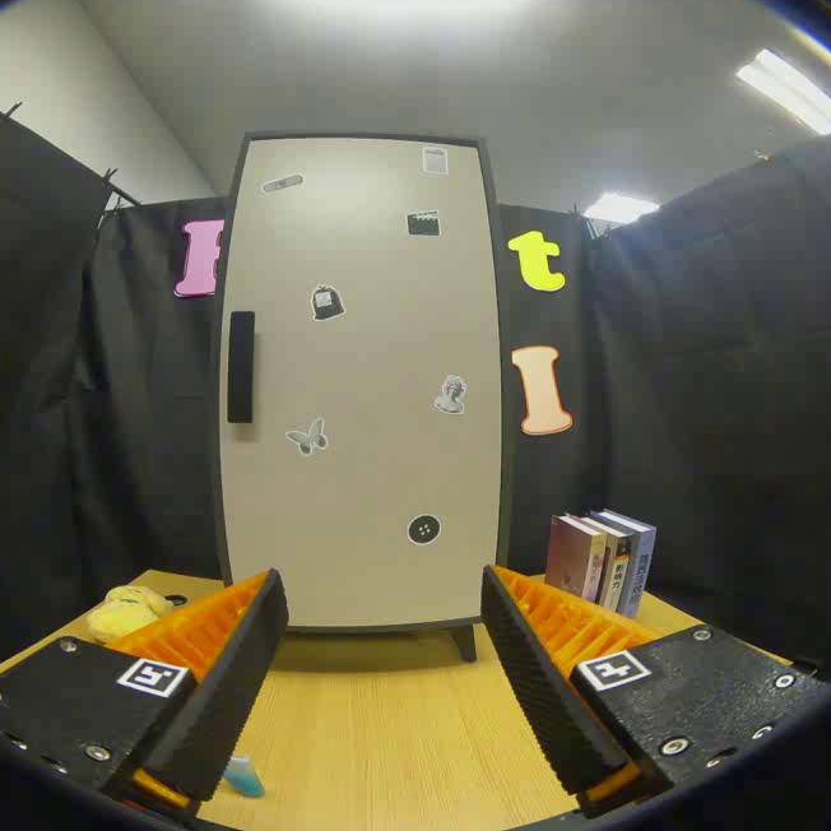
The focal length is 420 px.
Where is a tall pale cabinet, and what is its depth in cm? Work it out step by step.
Position in the image: (362, 382)
Edge pixels: (219, 395), (500, 398)
Size in pixels = sqrt((500 - 219)**2 + (398 - 395)**2) = 281 px
True size ~ 33.1 cm
Depth = focal length * true size / size in pixels = 420 * 33.1 / 281 = 49.5 cm
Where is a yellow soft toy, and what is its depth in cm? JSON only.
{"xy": [126, 612], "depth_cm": 50.1}
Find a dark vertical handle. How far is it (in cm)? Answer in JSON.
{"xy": [241, 367], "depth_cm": 45.4}
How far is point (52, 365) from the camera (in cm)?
94.2
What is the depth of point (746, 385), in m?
0.727
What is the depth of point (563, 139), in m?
2.079
